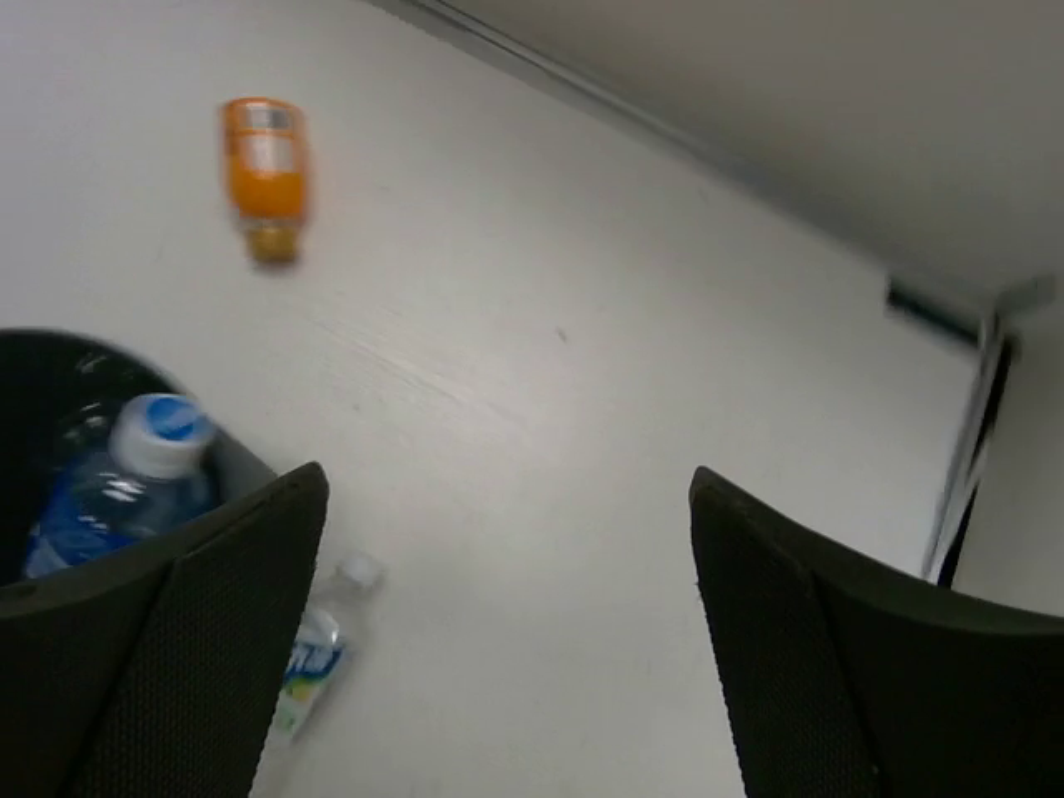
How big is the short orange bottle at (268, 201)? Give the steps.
Actual size: about 12.4 cm
Edge pixels: (262, 99), (272, 261)
Apparent size = sqrt((272 - 262)^2 + (261 - 99)^2) = 162 px
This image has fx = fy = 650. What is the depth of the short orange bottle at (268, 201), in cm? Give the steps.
Depth = focal length * actual size / apparent size = 650 * 12.4 / 162 = 49.8 cm
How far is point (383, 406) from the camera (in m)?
0.541
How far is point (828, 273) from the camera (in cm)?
64.1
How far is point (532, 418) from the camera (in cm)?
56.1
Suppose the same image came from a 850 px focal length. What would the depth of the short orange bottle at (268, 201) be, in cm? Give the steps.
Depth = focal length * actual size / apparent size = 850 * 12.4 / 162 = 65.1 cm
